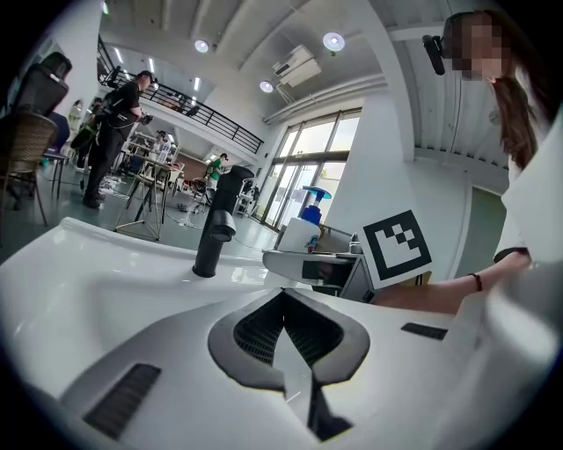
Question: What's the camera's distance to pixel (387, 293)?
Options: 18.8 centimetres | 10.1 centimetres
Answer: 10.1 centimetres

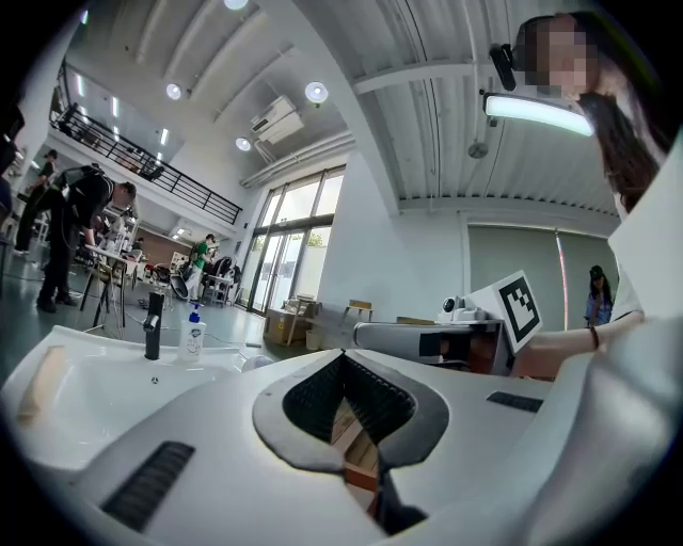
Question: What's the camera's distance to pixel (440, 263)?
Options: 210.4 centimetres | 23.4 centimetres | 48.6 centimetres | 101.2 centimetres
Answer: 210.4 centimetres

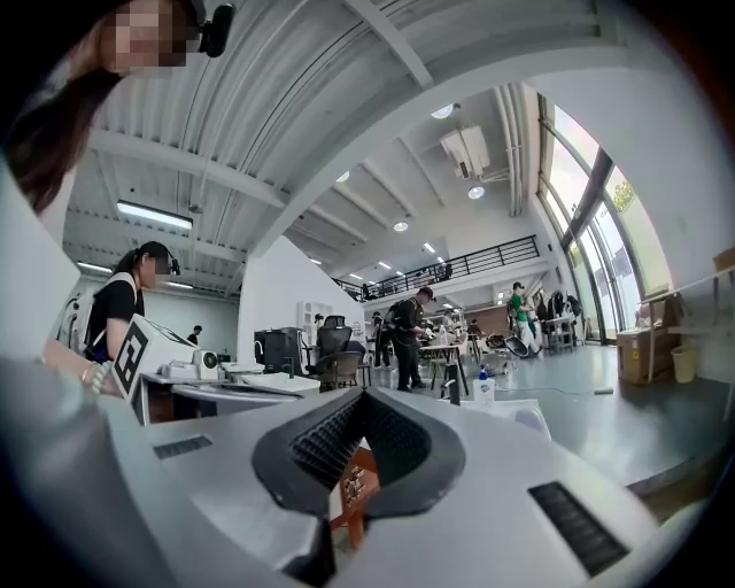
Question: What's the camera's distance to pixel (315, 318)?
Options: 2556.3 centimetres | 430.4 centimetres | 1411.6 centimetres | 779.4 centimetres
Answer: 430.4 centimetres

